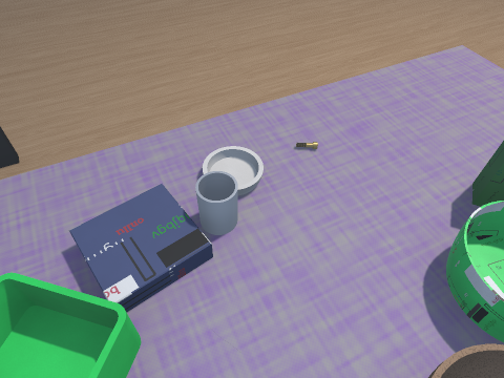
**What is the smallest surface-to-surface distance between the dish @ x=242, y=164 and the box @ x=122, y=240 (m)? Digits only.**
0.039

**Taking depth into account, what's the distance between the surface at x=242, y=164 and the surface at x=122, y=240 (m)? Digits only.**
0.142

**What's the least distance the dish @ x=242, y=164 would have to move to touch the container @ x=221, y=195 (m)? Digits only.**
0.009

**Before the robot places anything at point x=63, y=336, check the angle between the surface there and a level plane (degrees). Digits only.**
0

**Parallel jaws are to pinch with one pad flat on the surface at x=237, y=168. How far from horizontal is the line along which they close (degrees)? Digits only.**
90

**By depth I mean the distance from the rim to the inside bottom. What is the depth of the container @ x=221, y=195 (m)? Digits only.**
0.044

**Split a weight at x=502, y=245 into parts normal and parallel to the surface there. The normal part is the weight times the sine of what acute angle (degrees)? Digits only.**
90

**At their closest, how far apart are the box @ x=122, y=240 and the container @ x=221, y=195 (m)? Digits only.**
0.009

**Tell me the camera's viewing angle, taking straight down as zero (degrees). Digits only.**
41

